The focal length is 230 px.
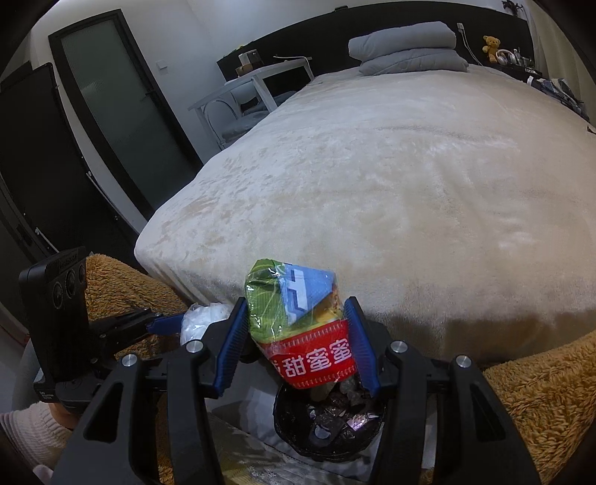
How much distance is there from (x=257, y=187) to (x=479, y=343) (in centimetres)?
38.3

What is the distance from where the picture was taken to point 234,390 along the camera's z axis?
0.621m

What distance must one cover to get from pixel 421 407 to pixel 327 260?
18.9cm

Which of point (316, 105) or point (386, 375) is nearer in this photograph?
point (386, 375)

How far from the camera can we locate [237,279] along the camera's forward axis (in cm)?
26.7

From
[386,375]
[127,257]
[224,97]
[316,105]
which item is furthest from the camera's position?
[224,97]

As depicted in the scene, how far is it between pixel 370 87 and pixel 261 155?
0.614m

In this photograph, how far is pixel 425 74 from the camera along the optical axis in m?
0.732

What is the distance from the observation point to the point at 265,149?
47.9 cm

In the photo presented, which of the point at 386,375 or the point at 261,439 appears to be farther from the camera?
the point at 261,439

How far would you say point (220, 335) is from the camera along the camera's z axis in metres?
0.084

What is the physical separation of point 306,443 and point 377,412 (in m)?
0.179

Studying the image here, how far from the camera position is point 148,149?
130.4 centimetres

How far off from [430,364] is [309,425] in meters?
0.556

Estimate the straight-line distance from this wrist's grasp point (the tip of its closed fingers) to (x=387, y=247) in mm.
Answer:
126

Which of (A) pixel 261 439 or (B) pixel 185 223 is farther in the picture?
(A) pixel 261 439

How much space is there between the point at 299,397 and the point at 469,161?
0.594 m

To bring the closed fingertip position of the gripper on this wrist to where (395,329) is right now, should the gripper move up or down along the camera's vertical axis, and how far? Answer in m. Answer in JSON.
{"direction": "down", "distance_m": 0.043}

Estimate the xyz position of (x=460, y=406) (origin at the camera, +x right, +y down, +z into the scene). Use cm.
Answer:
(5.0, 4.8, 4.2)

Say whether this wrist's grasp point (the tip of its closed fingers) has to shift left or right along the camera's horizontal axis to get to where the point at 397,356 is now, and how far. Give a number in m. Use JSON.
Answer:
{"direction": "right", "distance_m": 0.035}

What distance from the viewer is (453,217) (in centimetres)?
19.5

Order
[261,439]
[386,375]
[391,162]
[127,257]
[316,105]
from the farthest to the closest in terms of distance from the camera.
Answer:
[127,257], [316,105], [261,439], [391,162], [386,375]

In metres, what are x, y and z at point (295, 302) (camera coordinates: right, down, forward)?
(0.000, 0.026, 0.106)

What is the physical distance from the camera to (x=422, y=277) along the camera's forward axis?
18.0 cm

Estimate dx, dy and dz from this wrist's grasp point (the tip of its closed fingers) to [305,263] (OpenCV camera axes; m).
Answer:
(0.010, -0.020, 0.109)

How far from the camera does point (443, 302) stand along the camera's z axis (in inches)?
6.49

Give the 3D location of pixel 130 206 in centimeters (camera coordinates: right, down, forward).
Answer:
(-110.5, -27.6, 122.7)
